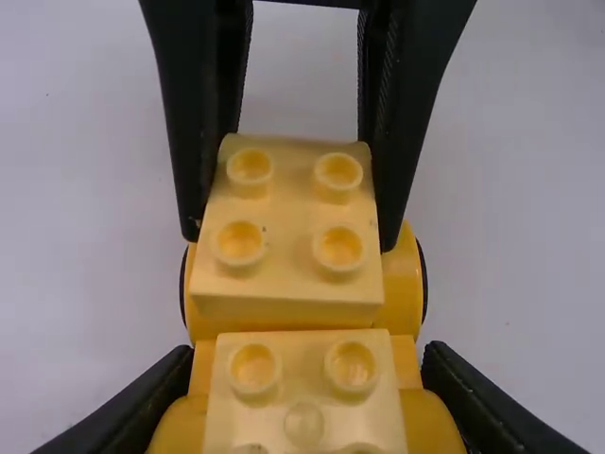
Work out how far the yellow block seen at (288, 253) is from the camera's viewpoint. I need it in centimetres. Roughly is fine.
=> 7
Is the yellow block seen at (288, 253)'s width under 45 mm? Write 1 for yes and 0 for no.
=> 1
